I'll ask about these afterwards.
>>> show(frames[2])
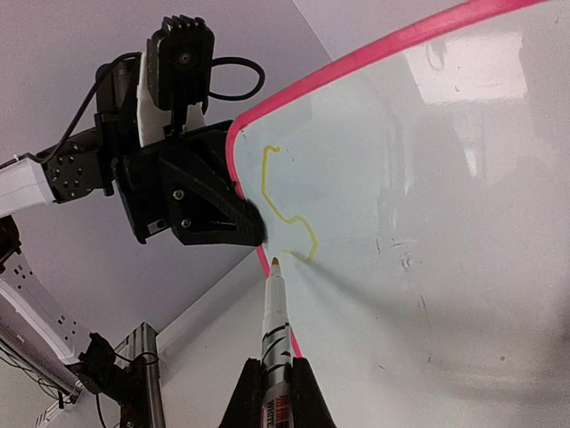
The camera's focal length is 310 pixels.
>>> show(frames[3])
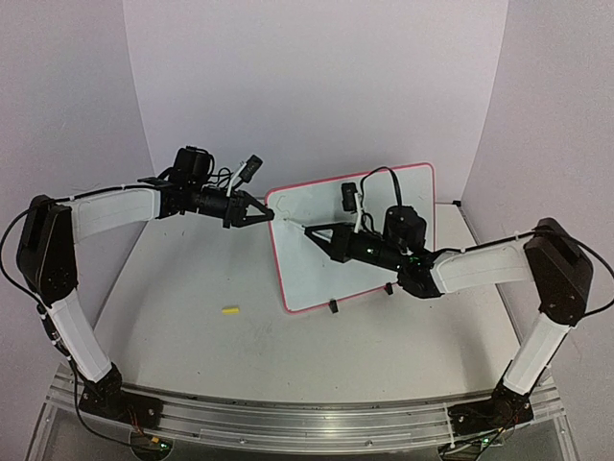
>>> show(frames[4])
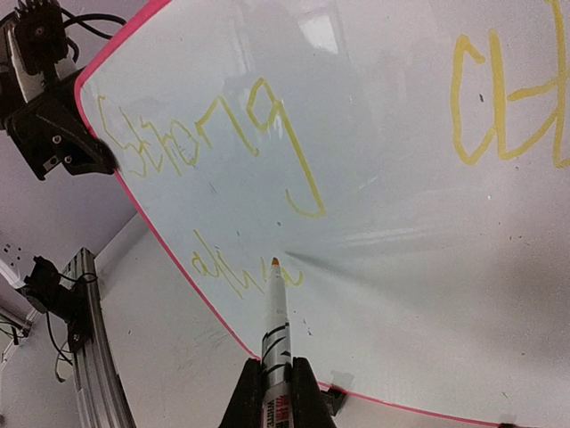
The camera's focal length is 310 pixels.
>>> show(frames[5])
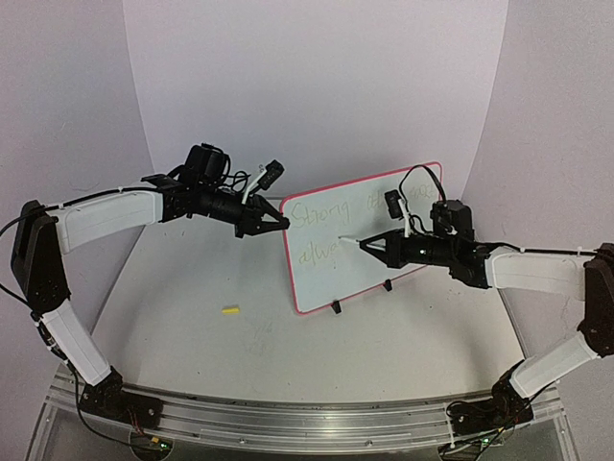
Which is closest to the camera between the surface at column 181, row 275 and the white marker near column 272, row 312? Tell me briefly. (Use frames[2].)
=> The white marker near column 272, row 312 is in front.
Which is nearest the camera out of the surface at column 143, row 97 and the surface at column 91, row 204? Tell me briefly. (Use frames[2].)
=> The surface at column 143, row 97 sits closer.
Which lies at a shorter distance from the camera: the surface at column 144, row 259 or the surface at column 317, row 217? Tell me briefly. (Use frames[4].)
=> The surface at column 317, row 217 is nearer the lens.
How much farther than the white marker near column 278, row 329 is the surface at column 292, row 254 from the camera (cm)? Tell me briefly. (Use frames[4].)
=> That's about 4.2 centimeters.
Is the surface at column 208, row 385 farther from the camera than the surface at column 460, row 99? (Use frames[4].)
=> Yes.
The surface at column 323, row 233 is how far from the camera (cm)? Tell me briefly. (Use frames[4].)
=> That's 12.4 centimeters.
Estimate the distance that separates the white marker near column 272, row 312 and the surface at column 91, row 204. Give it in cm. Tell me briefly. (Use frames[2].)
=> I'd say 58.6 centimeters.
